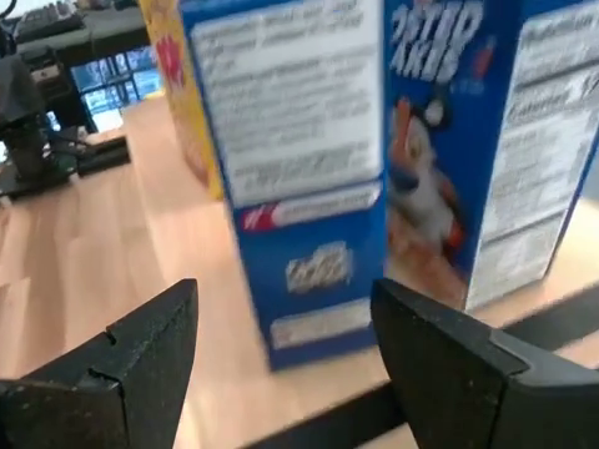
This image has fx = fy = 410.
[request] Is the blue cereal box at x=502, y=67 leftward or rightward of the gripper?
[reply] right
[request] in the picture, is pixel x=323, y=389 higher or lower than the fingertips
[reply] lower
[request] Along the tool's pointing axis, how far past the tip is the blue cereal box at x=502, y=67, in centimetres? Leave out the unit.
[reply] 0.8
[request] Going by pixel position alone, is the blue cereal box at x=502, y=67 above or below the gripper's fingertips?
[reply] above
